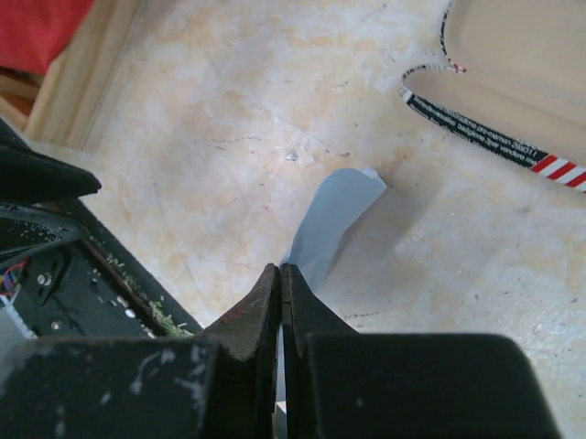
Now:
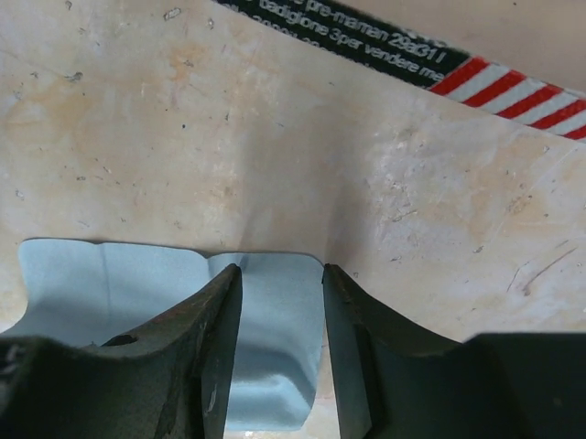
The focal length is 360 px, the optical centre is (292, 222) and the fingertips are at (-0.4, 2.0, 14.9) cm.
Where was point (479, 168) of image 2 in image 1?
[574, 241]
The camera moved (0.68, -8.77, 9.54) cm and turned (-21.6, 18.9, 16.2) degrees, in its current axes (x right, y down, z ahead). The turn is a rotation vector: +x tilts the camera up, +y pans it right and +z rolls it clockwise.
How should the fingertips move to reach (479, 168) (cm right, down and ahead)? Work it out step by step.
Match in image 1: (574, 241)
Lens distortion: small
With the camera's turn undone = (574, 241) rotated by (21.6, -18.9, -16.2) degrees = (409, 52)
Shift in y = 52 - 168 = -116 px
Pixels from centre = 52 - 222 = -170 px
Depth = (focal length * move down - pixels from centre * move ahead) / shift = (360 * (-8.77) - (-170) * 9.54) / (-116) = (-3157.2 - (-1621.8)) / (-116) = -1535.4 / (-116) = 13.2 cm
Right of the camera = (x - centre x) * depth / focal length = (479 - 292) * 13.2 / 360 = 6.9 cm
Down from the camera = (y - centre y) * depth / focal length = (168 - 222) * 13.2 / 360 = -2.0 cm
From the fingertips = (right, down, depth) - fingertips = (6.9, -2.0, 13.2) - (-0.4, 2.0, 14.9) = (7.3, -4.0, -1.7) cm
Would closing now pinch that exact spot? no
